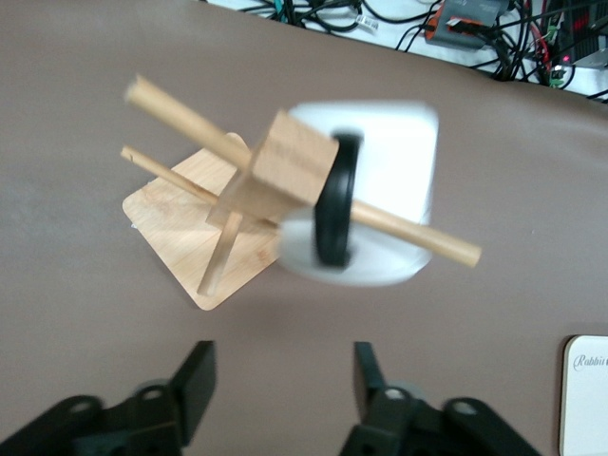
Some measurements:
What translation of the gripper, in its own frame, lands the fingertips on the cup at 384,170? Right 1.8 in, up 3.5 in, forward 0.4 in.
